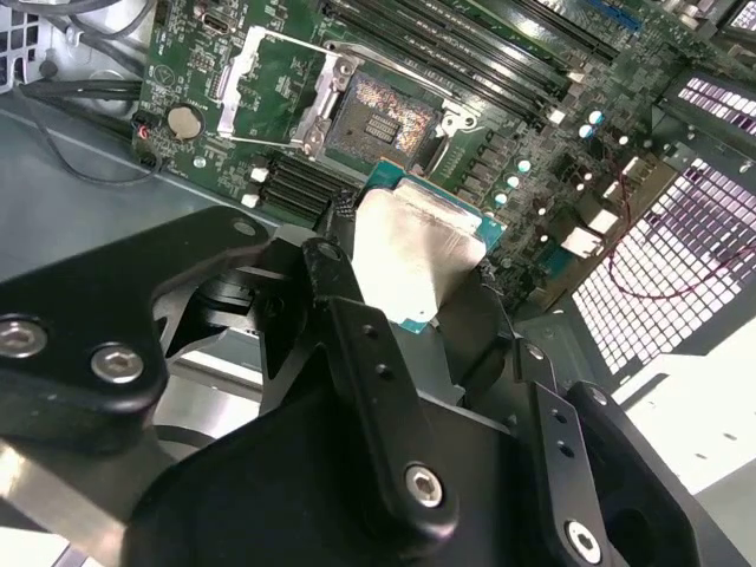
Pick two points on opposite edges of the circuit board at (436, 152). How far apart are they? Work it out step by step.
Actual size ≈ 32.5 cm
Endpoints: (137, 152), (642, 152)
Size in pixels = 642 − 137 = 505 px
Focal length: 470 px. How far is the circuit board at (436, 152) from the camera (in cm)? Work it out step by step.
Depth = focal length × actual size ÷ size in pixels = 470 × 32.5 ÷ 505 = 30.2 cm
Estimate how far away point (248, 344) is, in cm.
22.9
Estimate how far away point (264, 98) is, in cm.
28.7
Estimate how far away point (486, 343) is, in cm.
12.5
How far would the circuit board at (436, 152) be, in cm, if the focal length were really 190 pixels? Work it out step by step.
Depth = focal length × actual size ÷ size in pixels = 190 × 32.5 ÷ 505 = 12.2 cm
